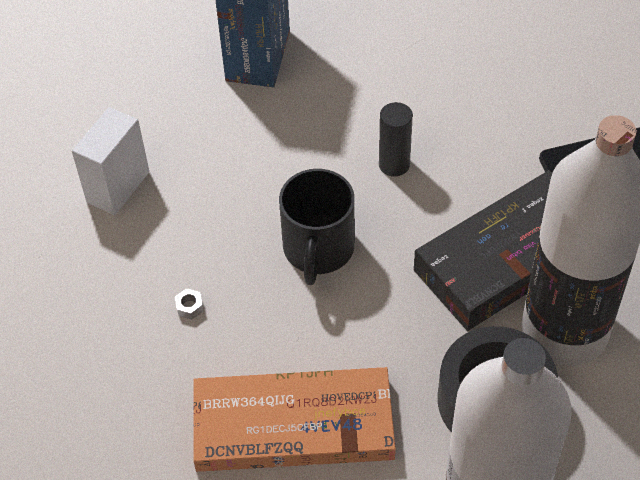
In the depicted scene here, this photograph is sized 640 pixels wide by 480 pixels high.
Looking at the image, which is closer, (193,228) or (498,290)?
(498,290)

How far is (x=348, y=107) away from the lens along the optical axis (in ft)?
4.792

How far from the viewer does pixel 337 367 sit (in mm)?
1269

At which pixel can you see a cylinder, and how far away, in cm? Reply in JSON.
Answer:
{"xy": [395, 139], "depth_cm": 134.9}

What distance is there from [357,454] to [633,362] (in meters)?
0.294

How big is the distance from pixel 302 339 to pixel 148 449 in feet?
0.618

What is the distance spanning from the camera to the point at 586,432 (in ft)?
4.013

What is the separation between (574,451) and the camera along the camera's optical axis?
3.977ft

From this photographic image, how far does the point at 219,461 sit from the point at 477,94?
0.537 metres

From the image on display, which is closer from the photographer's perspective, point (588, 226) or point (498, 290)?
point (588, 226)

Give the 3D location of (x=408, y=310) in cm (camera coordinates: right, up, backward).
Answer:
(9.0, -7.2, -130.5)

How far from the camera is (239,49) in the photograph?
1437mm

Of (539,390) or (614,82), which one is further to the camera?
(614,82)

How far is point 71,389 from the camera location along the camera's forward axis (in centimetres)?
126.2

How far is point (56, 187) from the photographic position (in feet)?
4.610

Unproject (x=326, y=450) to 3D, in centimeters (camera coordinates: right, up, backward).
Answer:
(0.6, -19.6, -119.3)

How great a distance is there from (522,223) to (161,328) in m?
0.384

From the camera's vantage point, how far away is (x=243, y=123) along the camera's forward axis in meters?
1.451

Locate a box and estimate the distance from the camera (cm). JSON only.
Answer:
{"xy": [292, 419], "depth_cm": 121.2}
